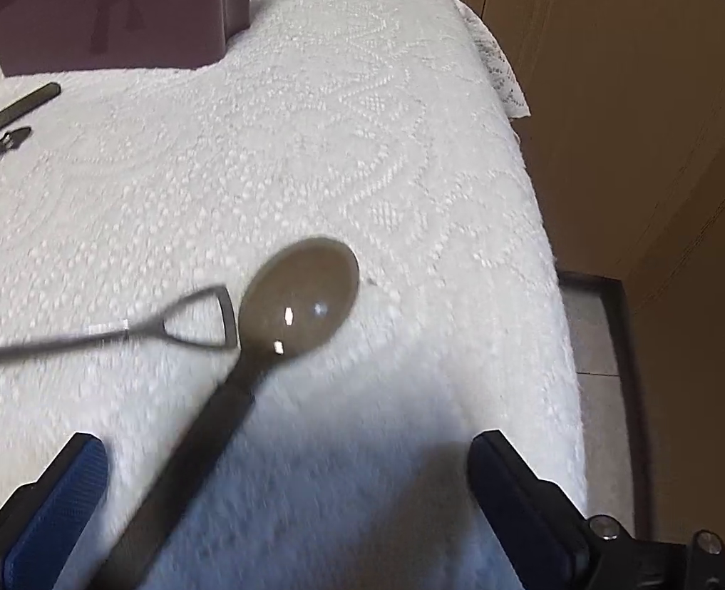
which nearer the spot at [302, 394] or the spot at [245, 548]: spot at [245, 548]
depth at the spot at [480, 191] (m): 0.177
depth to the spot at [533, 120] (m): 0.484
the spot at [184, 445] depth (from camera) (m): 0.107
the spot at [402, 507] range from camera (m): 0.107
